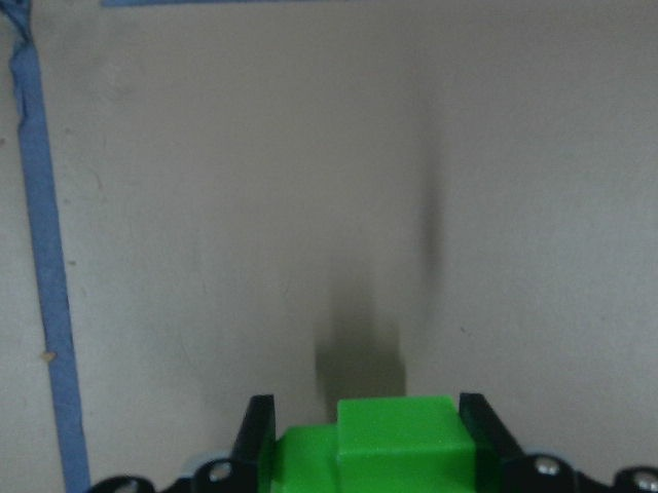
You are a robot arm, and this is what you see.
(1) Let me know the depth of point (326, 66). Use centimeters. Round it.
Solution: It's about 16 cm away.
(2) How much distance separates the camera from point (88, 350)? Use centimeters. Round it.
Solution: The camera is 17 cm from point (88, 350).
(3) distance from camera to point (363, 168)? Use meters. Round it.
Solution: The camera is 0.16 m from point (363, 168).
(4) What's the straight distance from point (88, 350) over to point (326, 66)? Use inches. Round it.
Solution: Roughly 5 in.
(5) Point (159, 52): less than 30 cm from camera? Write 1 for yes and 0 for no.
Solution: 1
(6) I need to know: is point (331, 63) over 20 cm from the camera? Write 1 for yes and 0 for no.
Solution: 0
